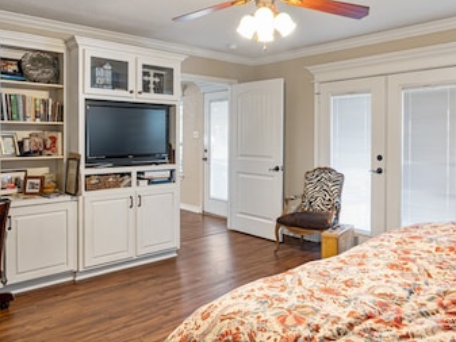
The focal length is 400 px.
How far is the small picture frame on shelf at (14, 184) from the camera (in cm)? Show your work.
Edges: (0, 174), (26, 174)
Real size ≈ 24.4 cm
Apparent size = 26 - 0 = 26 px
Depth = focal length × real size / apparent size = 400 × 24.4 / 26 = 375.4 cm
